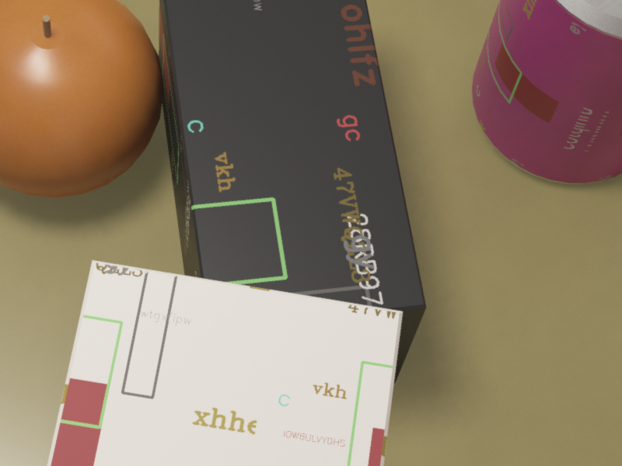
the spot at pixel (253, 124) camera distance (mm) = 523
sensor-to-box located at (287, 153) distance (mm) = 520
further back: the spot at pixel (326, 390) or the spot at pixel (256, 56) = spot at pixel (256, 56)
